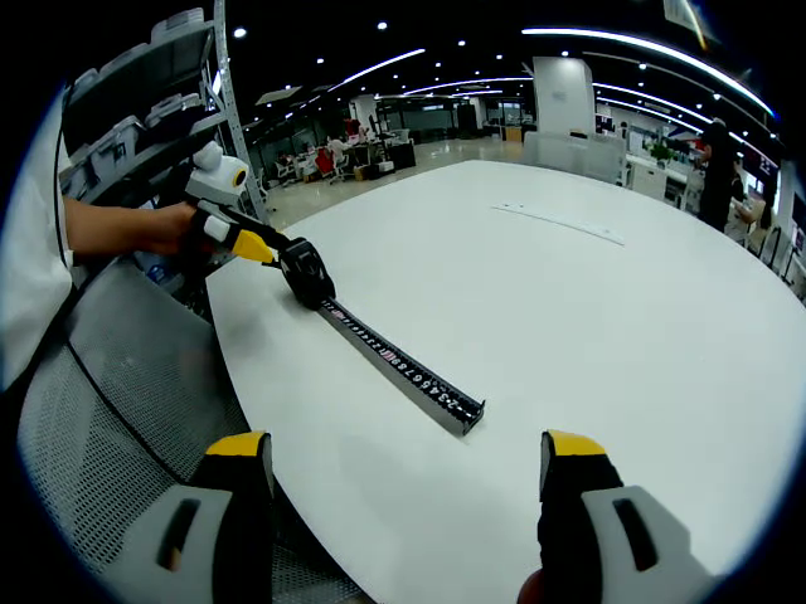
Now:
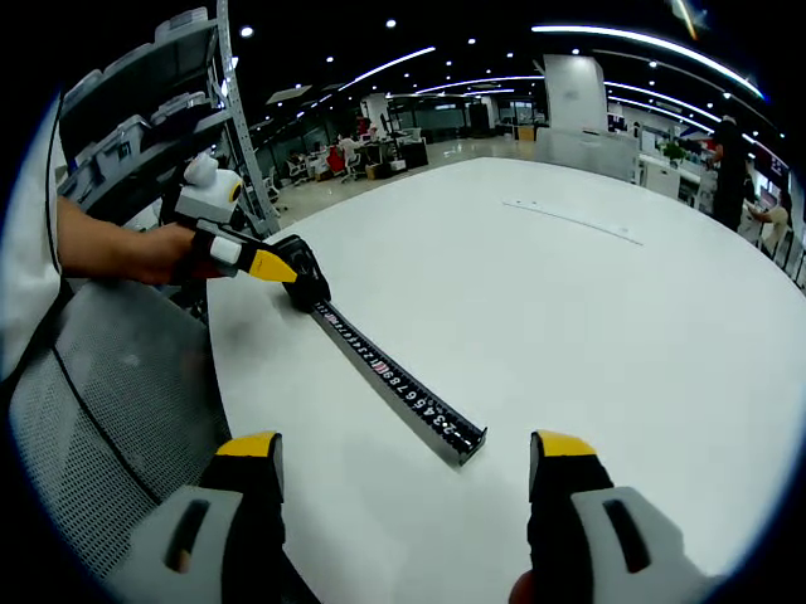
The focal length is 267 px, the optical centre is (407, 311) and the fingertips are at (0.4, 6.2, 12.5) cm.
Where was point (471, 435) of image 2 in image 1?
[471, 409]
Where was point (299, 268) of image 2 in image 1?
[307, 268]
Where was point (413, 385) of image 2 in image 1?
[419, 369]
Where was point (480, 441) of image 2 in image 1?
[479, 413]
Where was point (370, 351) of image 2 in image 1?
[378, 342]
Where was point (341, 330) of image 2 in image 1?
[349, 324]
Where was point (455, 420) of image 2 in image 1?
[457, 397]
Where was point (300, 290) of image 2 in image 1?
[306, 288]
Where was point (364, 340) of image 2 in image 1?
[371, 332]
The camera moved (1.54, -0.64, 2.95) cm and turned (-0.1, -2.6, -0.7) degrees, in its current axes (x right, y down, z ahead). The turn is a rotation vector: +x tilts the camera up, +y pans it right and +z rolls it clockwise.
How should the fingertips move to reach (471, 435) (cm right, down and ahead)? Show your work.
In image 1: (471, 409)
Lens distortion: too large to triangulate
Depth ≈ 15.4 cm
Right of the camera ≈ 4.1 cm
Down from the camera ≈ 8.0 cm
From the fingertips = (right, down, depth) - fingertips = (4.1, 8.0, 15.4) - (0.4, 6.2, 12.5) = (3.7, 1.8, 2.9) cm
Is that point where the fingertips would close? no
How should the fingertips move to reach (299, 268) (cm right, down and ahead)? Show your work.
In image 1: (307, 268)
Lens distortion: too large to triangulate
Depth ≈ 28.7 cm
Right of the camera ≈ -12.5 cm
Down from the camera ≈ -4.9 cm
From the fingertips = (right, down, depth) - fingertips = (-12.5, -4.9, 28.7) - (0.4, 6.2, 12.5) = (-12.9, -11.1, 16.2) cm
Is that point where the fingertips would close? no
